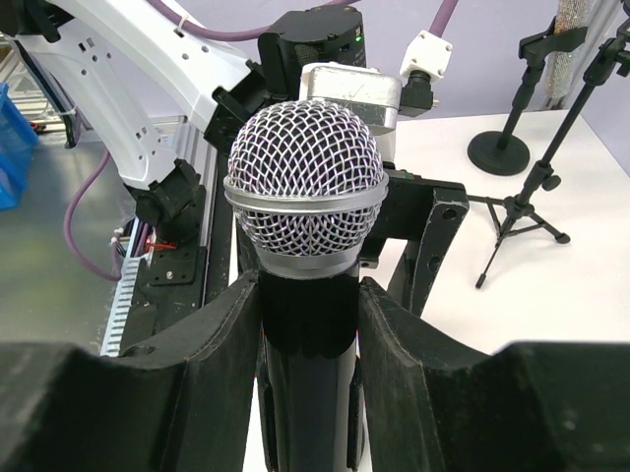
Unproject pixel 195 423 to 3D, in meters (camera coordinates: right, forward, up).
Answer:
(-0.020, 0.062, -0.031)

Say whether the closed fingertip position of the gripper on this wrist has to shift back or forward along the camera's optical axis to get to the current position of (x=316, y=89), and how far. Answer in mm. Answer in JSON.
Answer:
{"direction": "forward", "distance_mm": 21}

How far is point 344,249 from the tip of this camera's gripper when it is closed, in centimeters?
3.8

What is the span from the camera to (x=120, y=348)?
0.52 meters

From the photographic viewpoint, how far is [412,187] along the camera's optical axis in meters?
0.22

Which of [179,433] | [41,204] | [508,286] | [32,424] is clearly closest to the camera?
[32,424]

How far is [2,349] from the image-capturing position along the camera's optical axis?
34 mm

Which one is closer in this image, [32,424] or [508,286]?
[32,424]

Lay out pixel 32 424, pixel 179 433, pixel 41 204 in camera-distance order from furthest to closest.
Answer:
pixel 41 204 → pixel 179 433 → pixel 32 424

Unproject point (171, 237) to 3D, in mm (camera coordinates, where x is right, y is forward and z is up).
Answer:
(-223, 591, -3)

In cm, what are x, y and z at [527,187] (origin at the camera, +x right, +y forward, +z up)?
(27.8, 50.5, 6.4)

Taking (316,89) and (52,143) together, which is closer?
(316,89)

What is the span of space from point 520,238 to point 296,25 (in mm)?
514

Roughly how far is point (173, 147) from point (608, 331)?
77.1 cm

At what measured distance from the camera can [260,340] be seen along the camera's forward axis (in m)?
0.13

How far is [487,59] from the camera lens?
2.480 feet

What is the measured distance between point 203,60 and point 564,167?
666mm

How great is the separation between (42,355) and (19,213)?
0.81 meters

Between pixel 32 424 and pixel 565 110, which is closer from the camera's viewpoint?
pixel 32 424

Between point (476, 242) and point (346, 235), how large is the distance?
548mm

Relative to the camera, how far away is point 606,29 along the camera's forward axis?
2.288ft

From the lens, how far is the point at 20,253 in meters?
0.62

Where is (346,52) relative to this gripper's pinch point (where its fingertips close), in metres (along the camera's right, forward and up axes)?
(0.021, 0.084, 0.129)

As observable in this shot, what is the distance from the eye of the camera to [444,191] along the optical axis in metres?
0.22

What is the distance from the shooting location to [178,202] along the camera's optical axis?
53.3 centimetres

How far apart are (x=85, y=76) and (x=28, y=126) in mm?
496

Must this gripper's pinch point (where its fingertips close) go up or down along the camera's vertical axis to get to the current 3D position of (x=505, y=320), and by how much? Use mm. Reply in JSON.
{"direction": "down", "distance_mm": 98}
